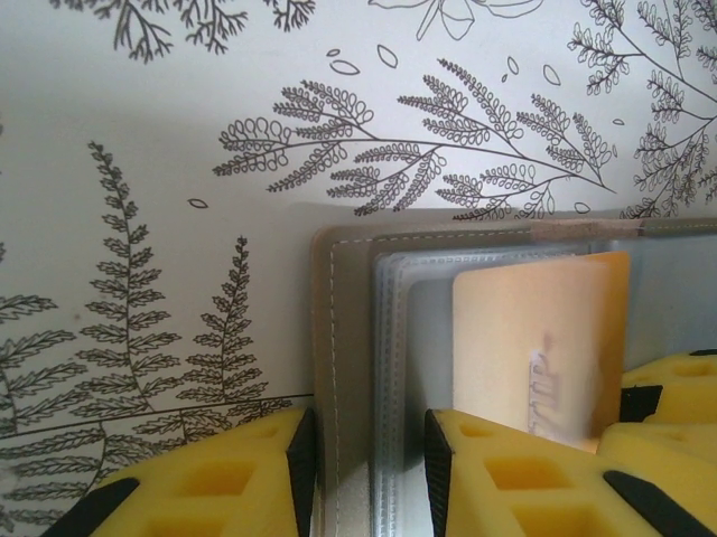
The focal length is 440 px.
Robot, is the stitched grey cover at (345, 336) under 4.3cm from your finger tips?

yes

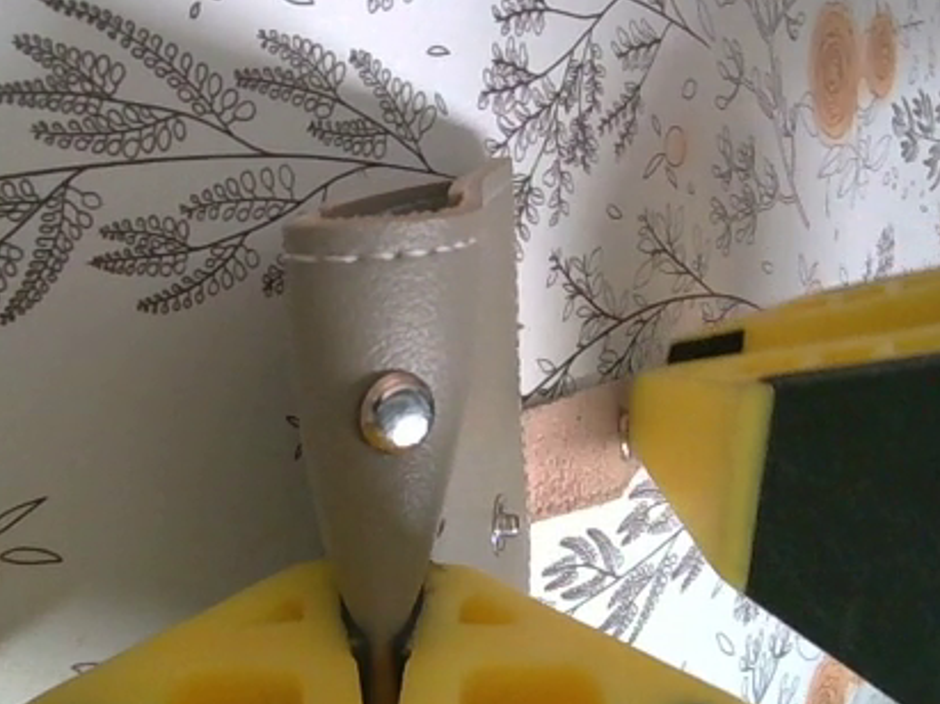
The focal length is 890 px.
Robot, is the card holder at (389, 401) under 1cm from your finger tips?

no

